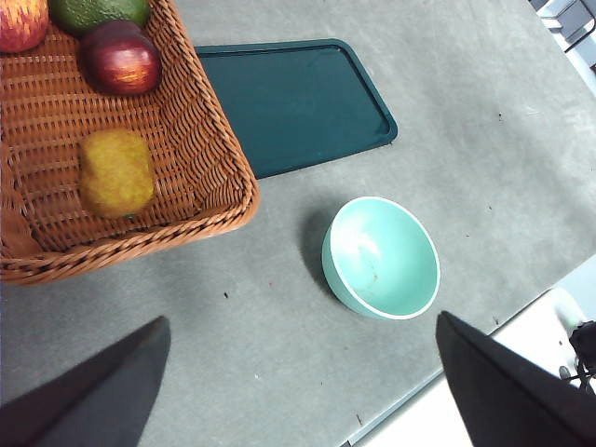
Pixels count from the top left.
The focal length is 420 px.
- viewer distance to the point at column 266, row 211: 41.9 centimetres
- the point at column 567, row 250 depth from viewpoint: 61.2 centimetres
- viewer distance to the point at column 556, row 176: 68.3 centimetres
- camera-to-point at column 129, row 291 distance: 33.2 centimetres
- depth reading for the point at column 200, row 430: 31.4 centimetres
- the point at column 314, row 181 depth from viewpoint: 46.2 centimetres
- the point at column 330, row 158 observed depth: 47.7 centimetres
